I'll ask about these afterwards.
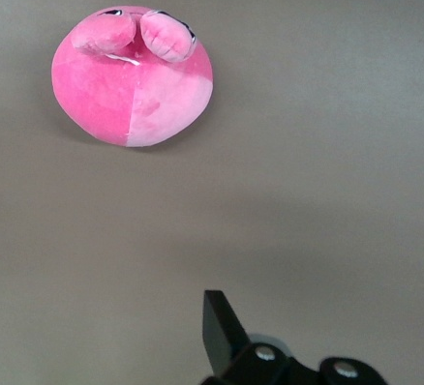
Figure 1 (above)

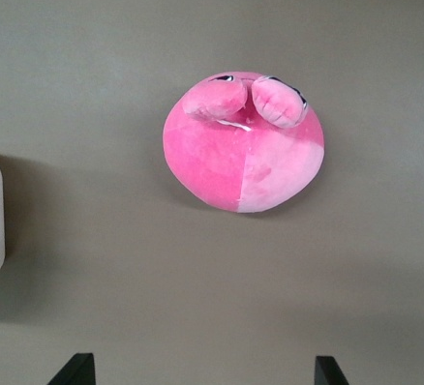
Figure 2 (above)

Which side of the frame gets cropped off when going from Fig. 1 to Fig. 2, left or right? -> right
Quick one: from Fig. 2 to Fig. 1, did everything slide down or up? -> up
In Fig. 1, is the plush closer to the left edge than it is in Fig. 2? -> yes
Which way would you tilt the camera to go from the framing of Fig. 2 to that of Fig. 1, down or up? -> down
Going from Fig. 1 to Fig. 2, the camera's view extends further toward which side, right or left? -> left
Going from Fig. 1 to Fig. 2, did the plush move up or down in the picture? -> down
